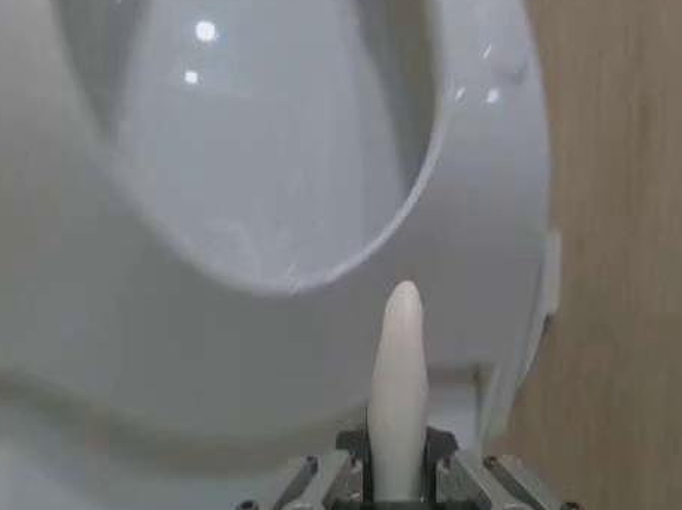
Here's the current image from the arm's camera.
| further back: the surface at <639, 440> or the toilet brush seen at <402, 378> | the surface at <639, 440> |
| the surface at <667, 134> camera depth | 53 cm |
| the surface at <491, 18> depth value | 31 cm |
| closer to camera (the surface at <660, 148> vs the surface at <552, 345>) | the surface at <660, 148> |
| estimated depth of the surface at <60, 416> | 22 cm |
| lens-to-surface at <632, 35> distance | 58 cm |
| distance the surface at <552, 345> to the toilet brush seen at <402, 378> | 56 cm |
